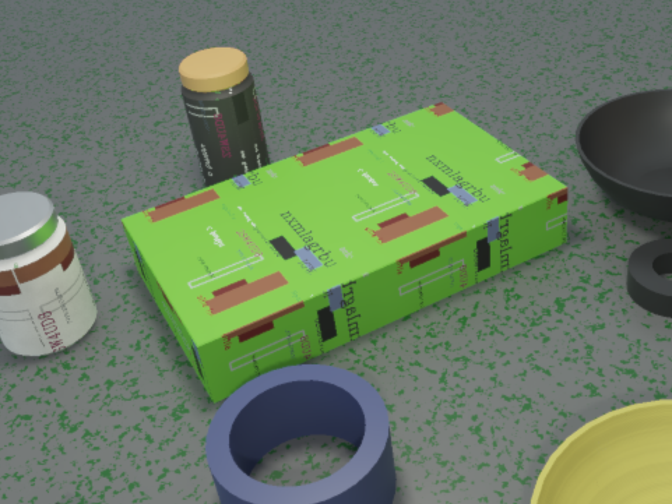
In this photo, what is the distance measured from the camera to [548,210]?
639 mm

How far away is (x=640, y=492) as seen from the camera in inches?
18.74

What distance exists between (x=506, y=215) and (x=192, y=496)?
0.926 ft

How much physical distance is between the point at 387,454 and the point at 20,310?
28.2 cm

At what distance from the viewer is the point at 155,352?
62.9 centimetres

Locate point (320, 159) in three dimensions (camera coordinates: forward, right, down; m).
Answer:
(0.709, -0.012, -0.074)

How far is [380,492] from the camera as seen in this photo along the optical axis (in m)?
0.48

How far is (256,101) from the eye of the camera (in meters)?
0.73

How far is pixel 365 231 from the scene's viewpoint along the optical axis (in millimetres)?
625

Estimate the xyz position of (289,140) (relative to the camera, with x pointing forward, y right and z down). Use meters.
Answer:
(0.845, -0.044, -0.107)

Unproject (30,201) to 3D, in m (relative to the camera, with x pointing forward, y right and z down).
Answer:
(0.614, -0.209, -0.035)

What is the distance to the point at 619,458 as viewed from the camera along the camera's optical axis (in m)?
0.48

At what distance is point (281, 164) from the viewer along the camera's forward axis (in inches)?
28.01

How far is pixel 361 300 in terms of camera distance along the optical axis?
1.958 ft
